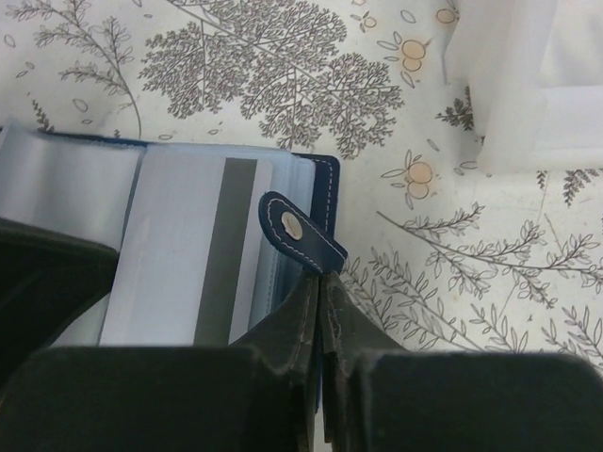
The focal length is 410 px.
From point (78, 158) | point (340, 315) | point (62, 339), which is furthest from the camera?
point (78, 158)

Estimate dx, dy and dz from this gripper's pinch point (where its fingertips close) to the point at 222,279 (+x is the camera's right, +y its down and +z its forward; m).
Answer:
(-0.035, -0.001, 0.001)

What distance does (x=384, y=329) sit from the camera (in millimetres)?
156

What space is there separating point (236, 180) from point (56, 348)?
12.7cm

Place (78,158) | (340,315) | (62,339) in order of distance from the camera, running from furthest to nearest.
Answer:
(78,158) > (62,339) > (340,315)

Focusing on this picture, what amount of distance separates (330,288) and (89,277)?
8.7 centimetres

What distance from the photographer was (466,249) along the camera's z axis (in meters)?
0.161

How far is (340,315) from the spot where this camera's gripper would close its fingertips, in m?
0.051

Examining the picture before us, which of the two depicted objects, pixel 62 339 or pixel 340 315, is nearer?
pixel 340 315

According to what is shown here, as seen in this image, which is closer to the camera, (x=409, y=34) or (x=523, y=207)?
(x=523, y=207)

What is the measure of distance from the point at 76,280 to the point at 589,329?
190 mm

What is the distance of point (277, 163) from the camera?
16.2 centimetres

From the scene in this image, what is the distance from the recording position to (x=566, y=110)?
0.413 ft

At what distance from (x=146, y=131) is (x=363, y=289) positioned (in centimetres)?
11.6

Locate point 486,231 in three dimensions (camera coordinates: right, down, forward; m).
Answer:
(0.076, 0.002, 0.162)

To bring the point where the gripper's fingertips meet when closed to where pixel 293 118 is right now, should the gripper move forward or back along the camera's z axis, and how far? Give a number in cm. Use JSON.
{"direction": "forward", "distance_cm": 3.1}

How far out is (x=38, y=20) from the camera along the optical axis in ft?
0.659

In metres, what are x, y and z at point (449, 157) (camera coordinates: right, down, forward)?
(0.063, -0.029, 0.171)

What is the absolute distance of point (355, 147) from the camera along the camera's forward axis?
0.175 meters

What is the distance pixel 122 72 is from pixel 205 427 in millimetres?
197

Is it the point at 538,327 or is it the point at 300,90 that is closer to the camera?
the point at 538,327

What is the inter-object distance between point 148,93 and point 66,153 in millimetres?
43

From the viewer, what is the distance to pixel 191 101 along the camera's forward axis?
0.185 meters

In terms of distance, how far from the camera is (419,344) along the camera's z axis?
0.154 m

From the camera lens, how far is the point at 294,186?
6.40 inches

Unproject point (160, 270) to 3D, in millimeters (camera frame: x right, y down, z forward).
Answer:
(-52, 17, 154)

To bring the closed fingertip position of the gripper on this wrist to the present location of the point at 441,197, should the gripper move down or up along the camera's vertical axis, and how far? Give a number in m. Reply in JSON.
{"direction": "up", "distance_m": 0.032}
